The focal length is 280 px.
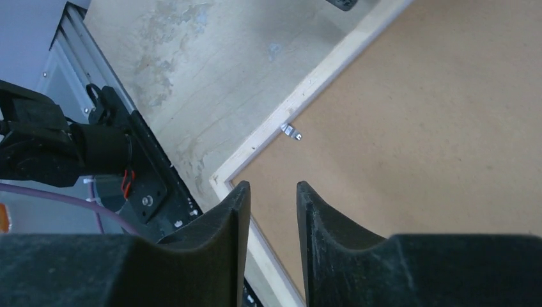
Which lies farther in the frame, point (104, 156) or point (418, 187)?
point (104, 156)

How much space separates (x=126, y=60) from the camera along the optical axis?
38.4cm

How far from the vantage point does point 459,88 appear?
182mm

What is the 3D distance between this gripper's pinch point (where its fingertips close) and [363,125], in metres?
0.098

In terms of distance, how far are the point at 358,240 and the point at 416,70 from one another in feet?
0.548

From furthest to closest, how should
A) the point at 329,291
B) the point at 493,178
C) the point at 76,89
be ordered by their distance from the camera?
1. the point at 76,89
2. the point at 493,178
3. the point at 329,291

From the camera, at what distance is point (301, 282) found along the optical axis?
238 millimetres

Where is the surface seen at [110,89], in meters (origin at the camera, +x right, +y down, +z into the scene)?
(-0.235, -0.098, 0.391)

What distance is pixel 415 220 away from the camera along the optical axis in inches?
7.69

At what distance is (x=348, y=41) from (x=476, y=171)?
126mm

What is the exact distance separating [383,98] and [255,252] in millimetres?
170

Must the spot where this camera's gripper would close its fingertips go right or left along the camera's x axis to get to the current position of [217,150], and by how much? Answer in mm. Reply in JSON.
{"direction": "left", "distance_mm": 61}

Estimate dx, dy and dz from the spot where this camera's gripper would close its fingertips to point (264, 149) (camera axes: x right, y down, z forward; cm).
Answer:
(-0.9, -2.3, 10.5)

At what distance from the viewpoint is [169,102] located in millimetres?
337

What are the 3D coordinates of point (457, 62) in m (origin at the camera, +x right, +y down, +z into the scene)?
(0.121, -0.064, 0.183)

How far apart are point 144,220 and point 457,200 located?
33.6 centimetres

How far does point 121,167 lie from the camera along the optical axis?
0.348m

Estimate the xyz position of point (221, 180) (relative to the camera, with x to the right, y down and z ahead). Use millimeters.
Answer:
(-53, 21, 269)

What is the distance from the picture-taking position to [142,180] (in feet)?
1.145

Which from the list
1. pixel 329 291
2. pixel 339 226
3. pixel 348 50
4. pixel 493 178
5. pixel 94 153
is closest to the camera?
pixel 329 291

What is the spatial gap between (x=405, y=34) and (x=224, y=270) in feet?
0.664

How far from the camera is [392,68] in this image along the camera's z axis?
0.200 m

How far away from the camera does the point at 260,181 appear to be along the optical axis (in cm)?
25.6

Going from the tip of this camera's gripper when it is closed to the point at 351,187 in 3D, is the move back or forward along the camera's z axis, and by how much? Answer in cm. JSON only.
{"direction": "forward", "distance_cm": 6.7}

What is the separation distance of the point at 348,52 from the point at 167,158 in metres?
0.248

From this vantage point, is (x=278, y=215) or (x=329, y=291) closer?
(x=329, y=291)

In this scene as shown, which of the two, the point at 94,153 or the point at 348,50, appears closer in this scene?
the point at 348,50
